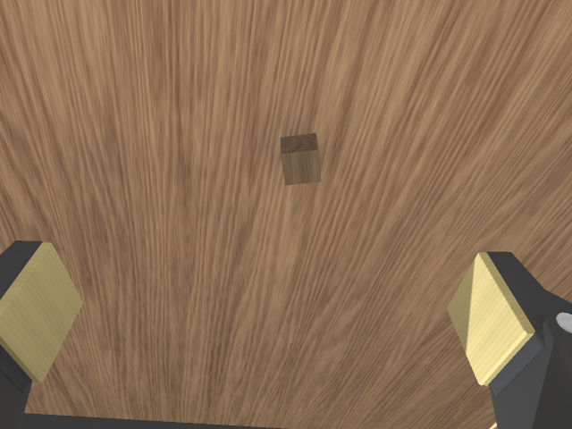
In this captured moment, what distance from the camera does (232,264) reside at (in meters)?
0.29

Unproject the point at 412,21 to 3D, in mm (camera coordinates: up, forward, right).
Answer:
(97, 178, 64)

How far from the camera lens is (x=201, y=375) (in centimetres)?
40.6

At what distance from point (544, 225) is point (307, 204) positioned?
18.1 cm

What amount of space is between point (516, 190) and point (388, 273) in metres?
0.11

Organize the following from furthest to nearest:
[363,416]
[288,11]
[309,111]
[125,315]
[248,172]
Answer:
[363,416]
[125,315]
[248,172]
[309,111]
[288,11]

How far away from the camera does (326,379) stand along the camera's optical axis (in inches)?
16.34

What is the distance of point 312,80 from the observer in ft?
0.64

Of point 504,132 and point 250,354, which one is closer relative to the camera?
point 504,132

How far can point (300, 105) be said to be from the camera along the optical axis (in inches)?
8.05

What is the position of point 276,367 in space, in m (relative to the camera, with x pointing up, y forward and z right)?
(-0.172, 0.396, -0.010)

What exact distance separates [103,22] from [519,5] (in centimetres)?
20.6

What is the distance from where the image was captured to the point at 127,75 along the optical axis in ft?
0.63

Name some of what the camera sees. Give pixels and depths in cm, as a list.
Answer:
- cube (300, 159): 20.2 cm

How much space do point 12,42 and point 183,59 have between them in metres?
0.09

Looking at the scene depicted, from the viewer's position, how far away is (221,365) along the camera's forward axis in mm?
391

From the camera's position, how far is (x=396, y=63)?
19.1 cm

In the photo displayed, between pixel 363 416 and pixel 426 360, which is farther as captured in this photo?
pixel 363 416
